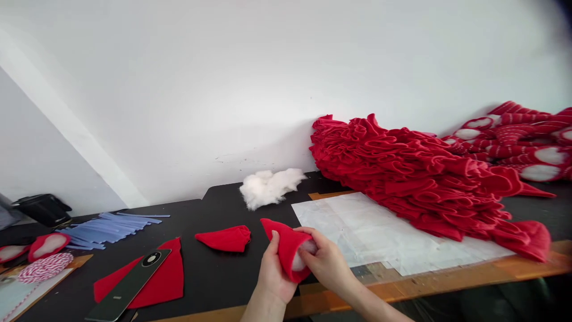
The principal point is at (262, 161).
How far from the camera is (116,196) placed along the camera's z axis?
25.50 inches

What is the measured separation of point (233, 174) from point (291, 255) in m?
0.58

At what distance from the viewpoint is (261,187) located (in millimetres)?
558

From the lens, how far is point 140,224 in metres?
0.55

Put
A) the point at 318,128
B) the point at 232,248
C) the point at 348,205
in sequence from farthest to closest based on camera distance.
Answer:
1. the point at 318,128
2. the point at 348,205
3. the point at 232,248

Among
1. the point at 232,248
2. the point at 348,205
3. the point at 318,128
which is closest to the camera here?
the point at 232,248

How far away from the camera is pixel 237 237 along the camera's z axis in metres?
0.39

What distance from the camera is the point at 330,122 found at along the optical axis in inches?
23.78

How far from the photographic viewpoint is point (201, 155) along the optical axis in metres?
0.70

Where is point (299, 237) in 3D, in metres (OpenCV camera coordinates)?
(0.067, 0.185, 0.258)

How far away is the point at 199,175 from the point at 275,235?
0.59m

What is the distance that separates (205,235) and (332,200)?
17.76 inches

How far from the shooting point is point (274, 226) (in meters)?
0.31

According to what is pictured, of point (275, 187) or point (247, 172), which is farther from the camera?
point (247, 172)

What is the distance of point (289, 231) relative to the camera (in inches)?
10.98

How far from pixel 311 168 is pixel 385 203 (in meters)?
0.38

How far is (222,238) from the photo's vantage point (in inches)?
15.76

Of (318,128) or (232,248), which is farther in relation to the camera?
(318,128)

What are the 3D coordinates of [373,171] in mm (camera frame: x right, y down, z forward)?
(334, 40, 428)

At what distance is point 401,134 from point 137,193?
46.70 inches

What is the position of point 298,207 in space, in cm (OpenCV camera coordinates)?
(13.0, 22.1, 51.3)

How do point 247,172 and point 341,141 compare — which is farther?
point 247,172

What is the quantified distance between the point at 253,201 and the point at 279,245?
11.59 inches
